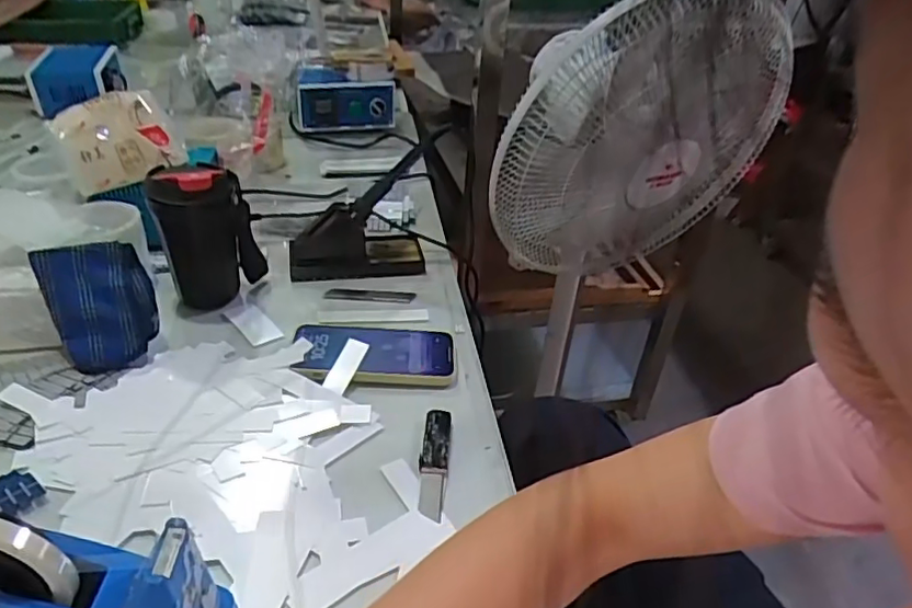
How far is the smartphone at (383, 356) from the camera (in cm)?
63.9
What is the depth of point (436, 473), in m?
0.53
